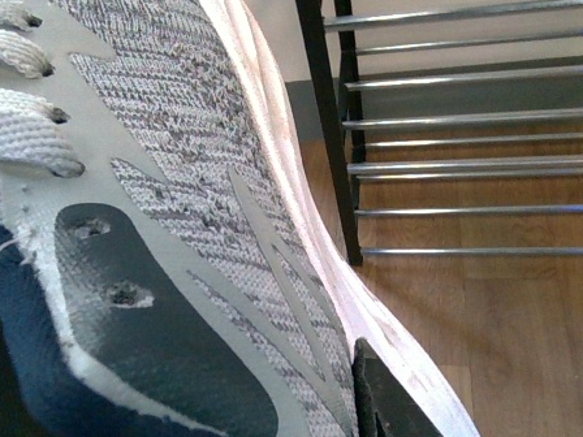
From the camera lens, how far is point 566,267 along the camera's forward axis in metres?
0.641

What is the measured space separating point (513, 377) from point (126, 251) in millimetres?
606

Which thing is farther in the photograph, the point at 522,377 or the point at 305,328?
the point at 522,377

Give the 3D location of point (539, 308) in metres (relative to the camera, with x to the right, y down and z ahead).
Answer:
(0.297, 0.108, 0.615)

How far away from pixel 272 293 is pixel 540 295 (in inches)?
25.09

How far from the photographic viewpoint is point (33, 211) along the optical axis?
2.45 inches

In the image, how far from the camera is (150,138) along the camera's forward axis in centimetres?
7.9

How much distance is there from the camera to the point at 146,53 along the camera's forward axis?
96 mm

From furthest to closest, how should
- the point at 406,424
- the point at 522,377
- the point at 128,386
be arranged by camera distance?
1. the point at 522,377
2. the point at 406,424
3. the point at 128,386

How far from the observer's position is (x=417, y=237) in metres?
0.683

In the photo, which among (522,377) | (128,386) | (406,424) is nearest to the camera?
(128,386)

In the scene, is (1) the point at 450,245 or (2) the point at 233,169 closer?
(2) the point at 233,169

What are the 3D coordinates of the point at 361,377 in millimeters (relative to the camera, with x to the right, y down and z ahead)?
(11, 26, 83)

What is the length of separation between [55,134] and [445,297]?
0.631 meters

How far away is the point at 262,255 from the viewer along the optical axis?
77 millimetres

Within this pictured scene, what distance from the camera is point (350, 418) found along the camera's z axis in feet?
0.248

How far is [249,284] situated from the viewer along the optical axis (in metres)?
0.070

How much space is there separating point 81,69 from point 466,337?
604 millimetres

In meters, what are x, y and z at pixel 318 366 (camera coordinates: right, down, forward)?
(0.004, 0.021, 0.073)

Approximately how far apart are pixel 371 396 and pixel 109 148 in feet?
0.173

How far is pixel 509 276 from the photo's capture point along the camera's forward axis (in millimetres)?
648

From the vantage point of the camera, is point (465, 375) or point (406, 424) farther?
point (465, 375)

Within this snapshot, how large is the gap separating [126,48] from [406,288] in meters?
0.610
